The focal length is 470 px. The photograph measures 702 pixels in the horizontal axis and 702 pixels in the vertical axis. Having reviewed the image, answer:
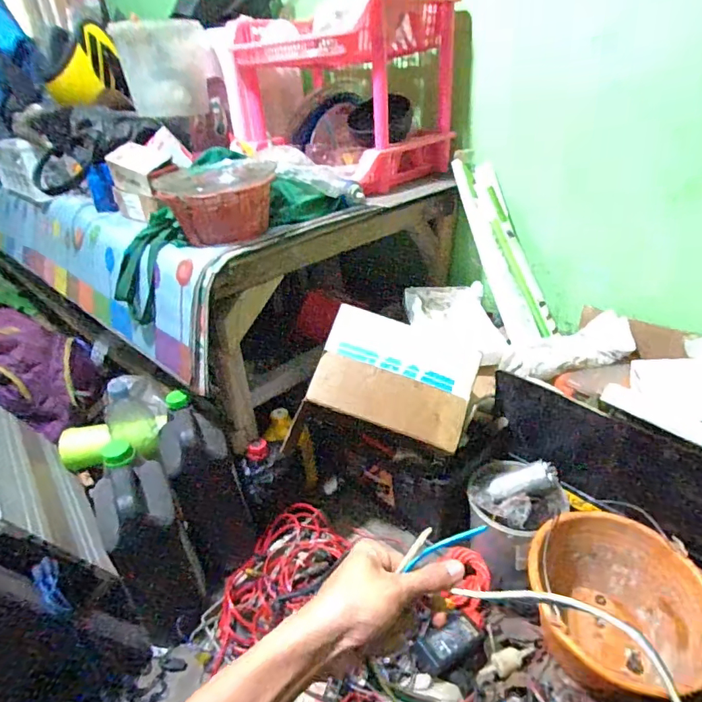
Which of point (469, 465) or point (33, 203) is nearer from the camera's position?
point (469, 465)

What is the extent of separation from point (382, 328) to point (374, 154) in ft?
1.216

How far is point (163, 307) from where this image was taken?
2.794 feet

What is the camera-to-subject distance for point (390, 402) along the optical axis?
79.3 centimetres

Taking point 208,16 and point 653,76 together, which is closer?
point 653,76

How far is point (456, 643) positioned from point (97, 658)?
1.907ft

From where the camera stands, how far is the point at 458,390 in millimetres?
799

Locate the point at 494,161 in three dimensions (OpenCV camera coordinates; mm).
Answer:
(316, -417, 1034)

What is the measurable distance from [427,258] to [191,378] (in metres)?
0.656

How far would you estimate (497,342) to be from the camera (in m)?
1.057

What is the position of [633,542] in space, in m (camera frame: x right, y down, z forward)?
(0.461, 0.312, 0.767)

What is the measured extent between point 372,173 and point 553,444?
0.628 metres

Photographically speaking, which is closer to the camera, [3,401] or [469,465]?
[469,465]

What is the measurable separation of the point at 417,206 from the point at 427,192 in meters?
0.036

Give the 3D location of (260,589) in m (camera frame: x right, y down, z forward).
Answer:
(-0.164, 0.432, 0.849)

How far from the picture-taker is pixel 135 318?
0.885 metres

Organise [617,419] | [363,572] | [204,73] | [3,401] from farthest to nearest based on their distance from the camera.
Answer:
[204,73] → [3,401] → [617,419] → [363,572]

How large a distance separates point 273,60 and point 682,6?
29.28 inches

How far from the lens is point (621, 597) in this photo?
789 millimetres

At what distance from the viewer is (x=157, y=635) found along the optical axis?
0.819m

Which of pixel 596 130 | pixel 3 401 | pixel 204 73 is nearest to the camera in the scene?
pixel 596 130

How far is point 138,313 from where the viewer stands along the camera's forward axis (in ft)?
2.878

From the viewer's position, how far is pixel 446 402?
783 millimetres
